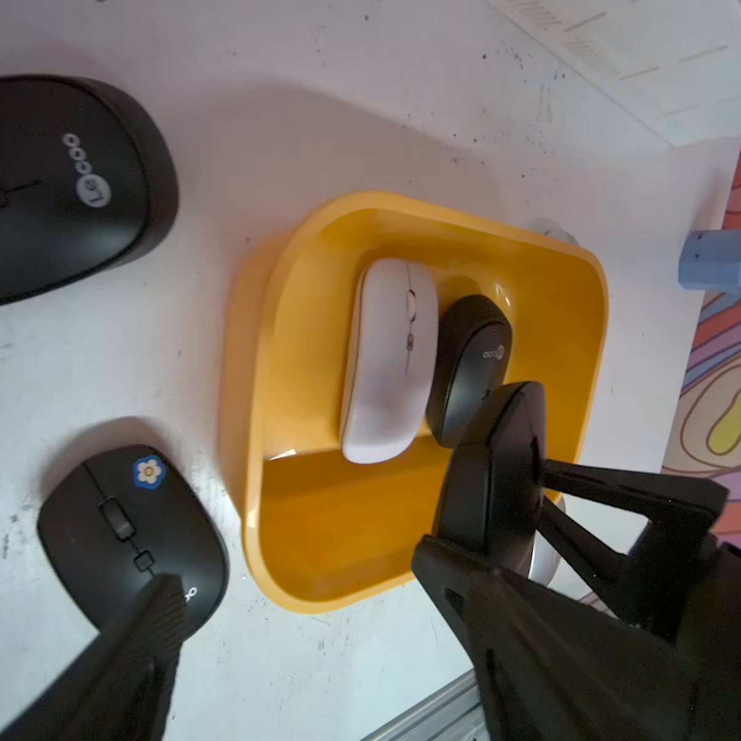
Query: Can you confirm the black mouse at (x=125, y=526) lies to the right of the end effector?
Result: no
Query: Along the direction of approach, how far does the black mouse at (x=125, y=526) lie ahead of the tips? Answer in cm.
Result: 5.8 cm
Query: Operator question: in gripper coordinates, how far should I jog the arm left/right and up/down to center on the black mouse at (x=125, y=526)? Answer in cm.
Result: left: 7.9 cm, down: 4.1 cm
